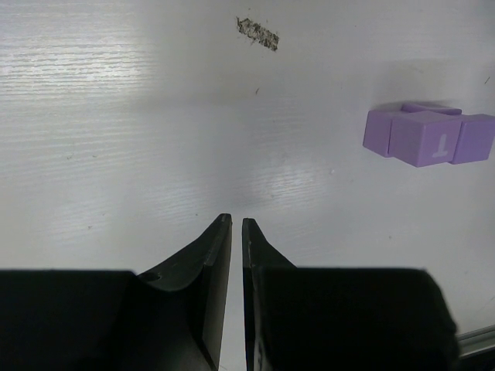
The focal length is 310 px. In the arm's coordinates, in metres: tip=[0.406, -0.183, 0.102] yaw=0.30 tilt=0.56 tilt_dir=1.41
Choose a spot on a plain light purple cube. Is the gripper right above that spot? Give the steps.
Plain light purple cube: at (423, 137)
Where the gripper would land: (209, 167)
Gap right in the image ≈ 0.129 m
Gap up in the image ≈ 0.030 m
Image right, in the arm's axes = (cos(yaw), sin(yaw)) = (cos(0.30), sin(0.30)) = (0.955, 0.296)
Image up, in the arm's axes = (-sin(yaw), cos(yaw)) = (-0.296, 0.955)
Move = gap right × image right + gap up × image up = 0.129 × (0.955, 0.296) + 0.030 × (-0.296, 0.955) = (0.114, 0.067) m
New position = tip + move = (0.406, -0.183) + (0.114, 0.067) = (0.520, -0.116) m
Distance to move = √(0.114² + 0.067²) = 0.132 m
Lined up (within 0.02 m)? 0.132 ≥ 0.02, so no
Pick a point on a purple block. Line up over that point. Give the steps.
Purple block: at (476, 134)
Where the gripper would land: (209, 167)
Gap right in the image ≈ 0.170 m
Gap up in the image ≈ 0.030 m
Image right, in the arm's axes = (cos(yaw), sin(yaw)) = (cos(0.30), sin(0.30)) = (0.955, 0.296)
Image up, in the arm's axes = (-sin(yaw), cos(yaw)) = (-0.296, 0.955)
Move = gap right × image right + gap up × image up = 0.170 × (0.955, 0.296) + 0.030 × (-0.296, 0.955) = (0.153, 0.079) m
New position = tip + move = (0.406, -0.183) + (0.153, 0.079) = (0.559, -0.104) m
Distance to move = √(0.153² + 0.079²) = 0.172 m
Lined up before the move (within 0.02 m)? 0.172 ≥ 0.02, so no
